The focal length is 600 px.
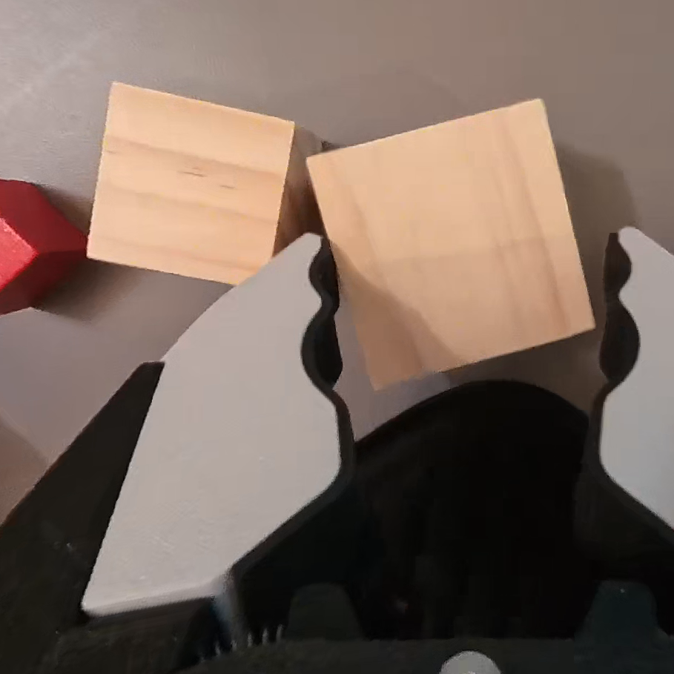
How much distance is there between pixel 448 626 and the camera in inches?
6.91

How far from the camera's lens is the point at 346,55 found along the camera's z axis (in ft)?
0.54

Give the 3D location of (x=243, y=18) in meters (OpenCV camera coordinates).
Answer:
(-0.024, -0.088, 0.166)

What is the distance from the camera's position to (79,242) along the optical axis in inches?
7.06

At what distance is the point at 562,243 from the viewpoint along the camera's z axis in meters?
0.12

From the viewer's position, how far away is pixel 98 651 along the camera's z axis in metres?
0.07

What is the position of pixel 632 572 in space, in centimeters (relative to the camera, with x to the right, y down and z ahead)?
(3.6, 2.8, 6.8)

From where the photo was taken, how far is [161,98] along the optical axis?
0.444 feet

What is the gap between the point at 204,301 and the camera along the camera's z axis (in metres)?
0.18

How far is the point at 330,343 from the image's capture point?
107 mm

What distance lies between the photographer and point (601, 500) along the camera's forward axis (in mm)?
68
